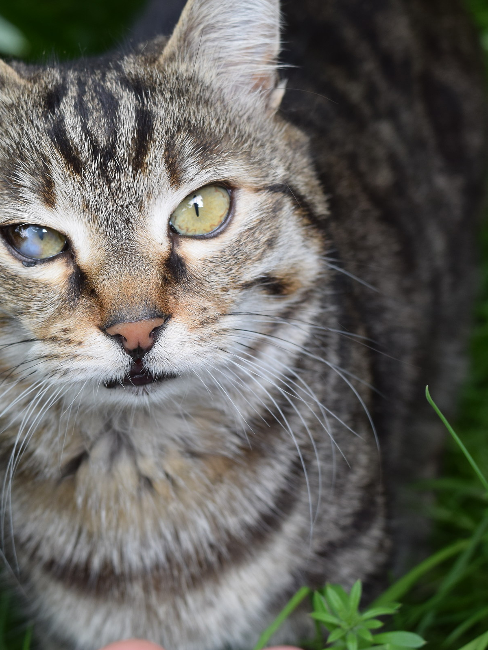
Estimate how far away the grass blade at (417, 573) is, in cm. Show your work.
Endpoints: (375, 606), (465, 539)
Actual size ≈ 3.7 cm
Apparent size = √((465 - 375)² + (606 - 539)²) = 112 px
Focal length ≈ 1540 px
Distance = focal length · actual size / apparent size = 1540 · 3.7 / 112 = 50.9 cm
